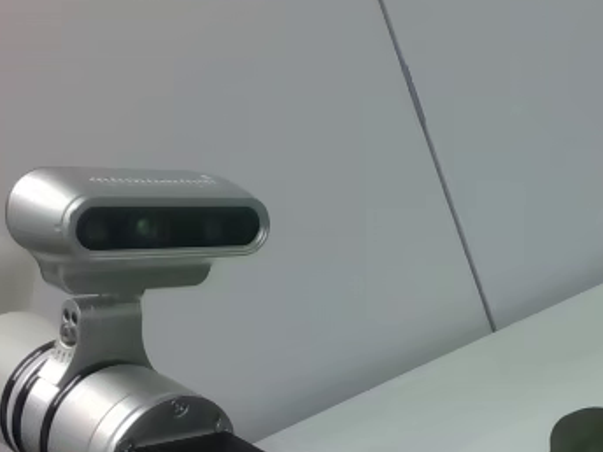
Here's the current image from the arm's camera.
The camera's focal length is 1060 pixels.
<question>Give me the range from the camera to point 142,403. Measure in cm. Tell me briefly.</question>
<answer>Point 142,403 has a depth from the camera of 40.5 centimeters.</answer>
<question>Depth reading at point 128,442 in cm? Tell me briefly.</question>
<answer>Relative to the camera, point 128,442 sits at a depth of 39.4 centimeters.</answer>
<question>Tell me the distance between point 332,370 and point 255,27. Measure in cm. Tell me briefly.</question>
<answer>Measured in 3D, the distance from point 332,370 to point 255,27 is 27.4 centimeters.</answer>
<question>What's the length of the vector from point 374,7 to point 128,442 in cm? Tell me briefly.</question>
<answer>Taking depth into account, point 374,7 and point 128,442 are 49.7 centimeters apart.</answer>
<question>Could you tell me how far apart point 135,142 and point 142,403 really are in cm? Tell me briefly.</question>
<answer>Measured in 3D, the distance from point 135,142 to point 142,403 is 41.1 centimeters.</answer>
